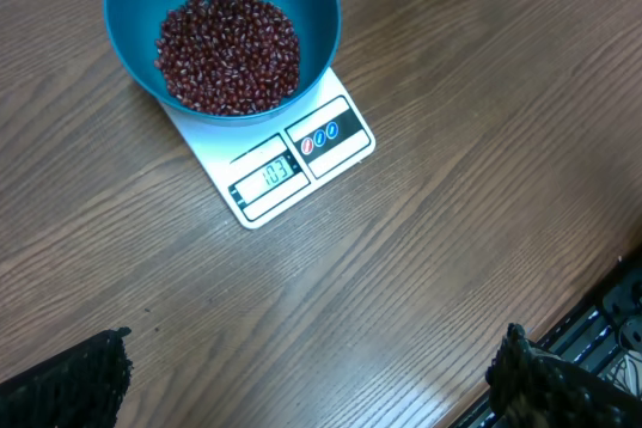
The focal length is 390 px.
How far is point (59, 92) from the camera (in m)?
0.351
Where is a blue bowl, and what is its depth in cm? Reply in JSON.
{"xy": [134, 17], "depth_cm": 29.7}
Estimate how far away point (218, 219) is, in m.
0.361
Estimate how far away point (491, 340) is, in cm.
39.2
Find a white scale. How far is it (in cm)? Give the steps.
Location: (270, 160)
Opposite edges: (206, 170), (339, 82)
Size in pixels = sqrt((339 - 206)^2 + (170 - 82)^2) = 159 px
Physical size ≈ 15.2 cm
Depth = focal length * physical size / size in pixels = 390 * 15.2 / 159 = 37.3 cm
